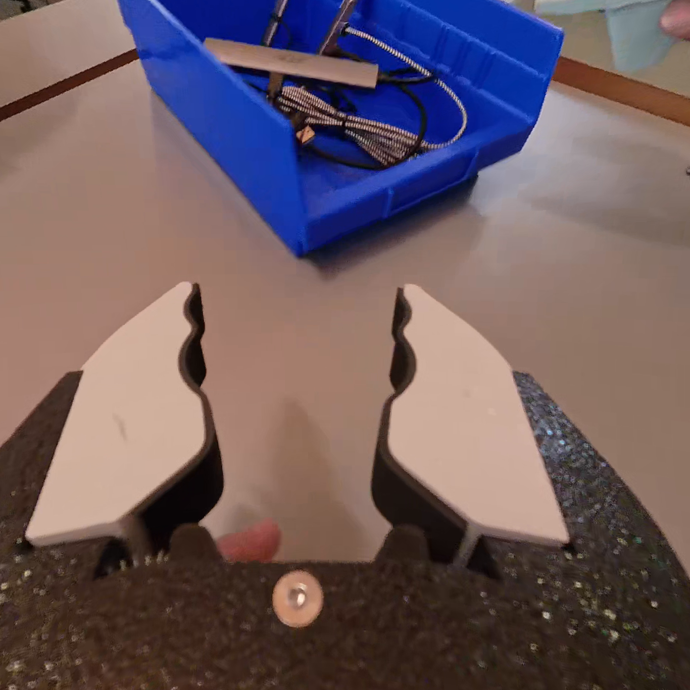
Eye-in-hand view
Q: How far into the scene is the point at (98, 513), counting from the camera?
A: 6.0 cm
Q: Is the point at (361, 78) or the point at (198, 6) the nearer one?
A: the point at (361, 78)
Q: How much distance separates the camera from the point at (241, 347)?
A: 23.7 cm
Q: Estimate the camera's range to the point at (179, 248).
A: 26.6 cm
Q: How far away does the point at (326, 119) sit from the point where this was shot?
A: 33.8 cm
